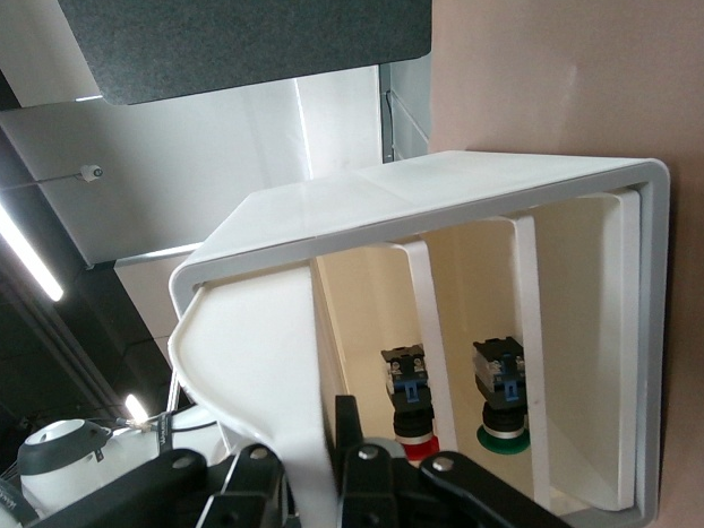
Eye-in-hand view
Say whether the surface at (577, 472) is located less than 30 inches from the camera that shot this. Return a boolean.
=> True
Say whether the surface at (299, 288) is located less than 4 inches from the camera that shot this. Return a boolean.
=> False
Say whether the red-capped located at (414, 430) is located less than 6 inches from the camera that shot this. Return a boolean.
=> False
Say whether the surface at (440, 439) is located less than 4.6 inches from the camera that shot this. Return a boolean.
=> False
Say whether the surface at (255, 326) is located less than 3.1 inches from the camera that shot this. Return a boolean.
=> False
